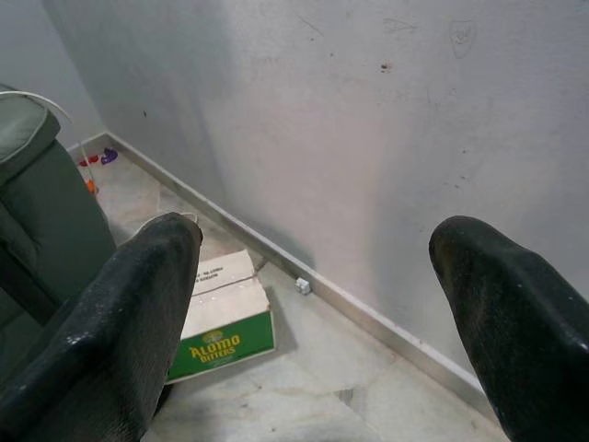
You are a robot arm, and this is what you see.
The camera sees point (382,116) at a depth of 53.8 centimeters.
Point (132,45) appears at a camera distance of 95.9 centimeters.
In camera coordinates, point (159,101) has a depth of 104.0 centimeters.
